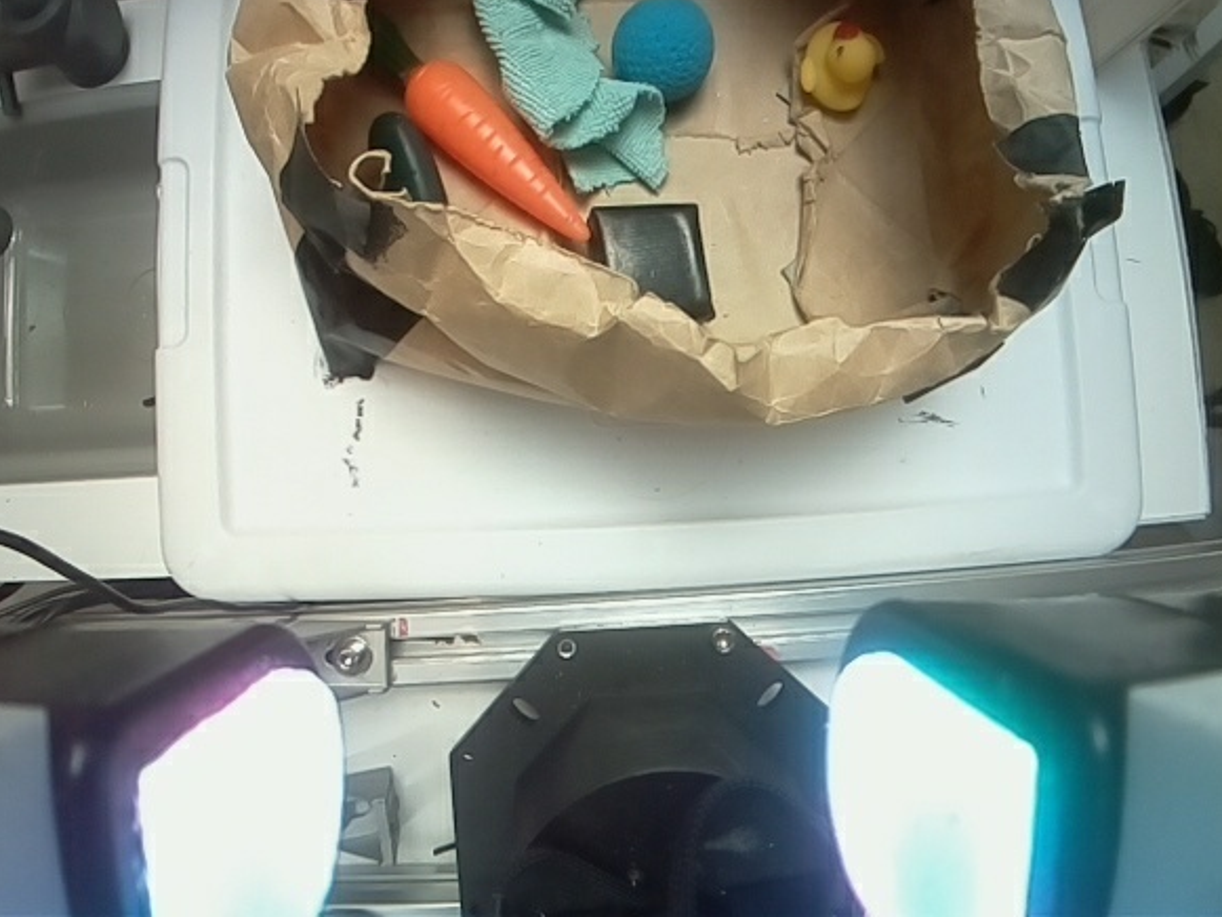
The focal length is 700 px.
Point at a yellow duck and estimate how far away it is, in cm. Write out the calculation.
Location: (842, 55)
Opposite edges: (820, 103), (857, 28)
Size in the image = √((857 − 820)² + (103 − 28)²) = 84 px
Actual size ≈ 3.1 cm
Distance from the camera = focal length × actual size / size in the image = 700 × 3.1 / 84 = 25.8 cm
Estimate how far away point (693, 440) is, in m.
0.274
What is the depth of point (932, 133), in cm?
28.5
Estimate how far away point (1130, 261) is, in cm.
28.3
